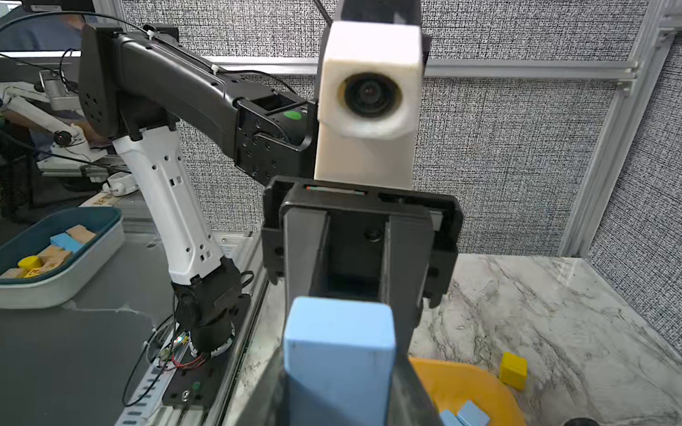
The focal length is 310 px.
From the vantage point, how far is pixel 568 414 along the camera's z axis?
1.532 feet

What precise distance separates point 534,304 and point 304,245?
663mm

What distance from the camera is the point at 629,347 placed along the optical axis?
0.561m

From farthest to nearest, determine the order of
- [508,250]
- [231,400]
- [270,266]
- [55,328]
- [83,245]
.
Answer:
[508,250], [83,245], [55,328], [231,400], [270,266]

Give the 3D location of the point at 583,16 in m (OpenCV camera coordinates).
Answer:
(0.484, -0.367, 0.600)

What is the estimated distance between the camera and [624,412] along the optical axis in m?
0.472

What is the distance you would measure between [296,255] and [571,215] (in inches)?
34.84

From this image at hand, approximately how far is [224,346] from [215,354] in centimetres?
1.7

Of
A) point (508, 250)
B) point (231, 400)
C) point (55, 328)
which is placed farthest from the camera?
point (508, 250)

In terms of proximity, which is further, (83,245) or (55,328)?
(83,245)

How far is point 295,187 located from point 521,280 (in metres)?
0.698

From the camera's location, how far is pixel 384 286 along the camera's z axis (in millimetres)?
133

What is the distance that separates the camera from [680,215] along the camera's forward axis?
0.584 m

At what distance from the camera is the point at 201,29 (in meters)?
0.653

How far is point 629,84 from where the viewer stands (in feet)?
2.083

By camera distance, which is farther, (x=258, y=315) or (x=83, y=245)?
(x=83, y=245)

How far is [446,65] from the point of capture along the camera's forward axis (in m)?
0.629

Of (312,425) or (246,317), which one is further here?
(246,317)

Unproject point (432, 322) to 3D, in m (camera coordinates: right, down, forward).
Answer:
(0.172, 0.189, 0.605)

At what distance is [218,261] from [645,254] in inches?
32.38

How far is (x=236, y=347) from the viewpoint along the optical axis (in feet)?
1.775

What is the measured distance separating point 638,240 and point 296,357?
862 millimetres

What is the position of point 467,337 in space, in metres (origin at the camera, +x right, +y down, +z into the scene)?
(0.226, 0.205, 0.576)
